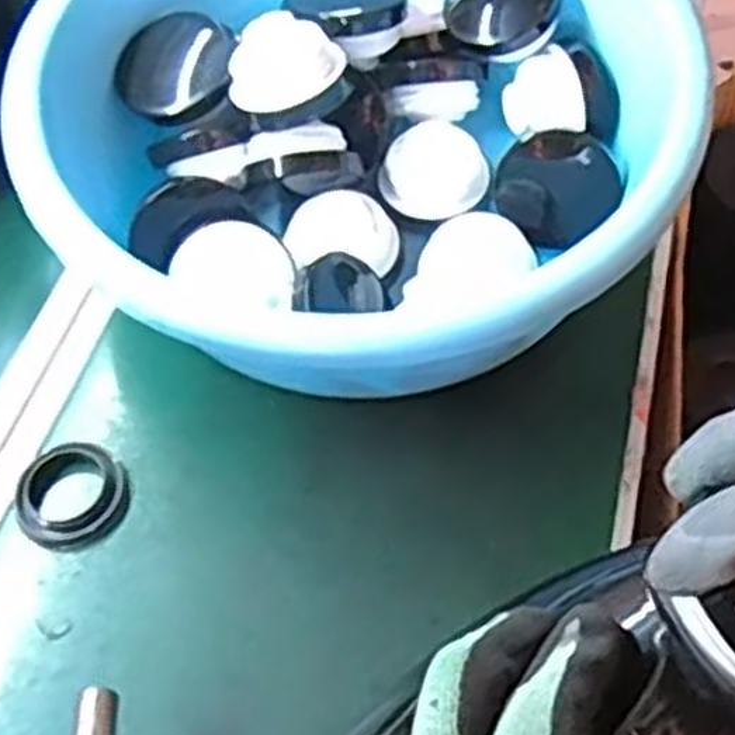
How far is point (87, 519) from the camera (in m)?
0.559
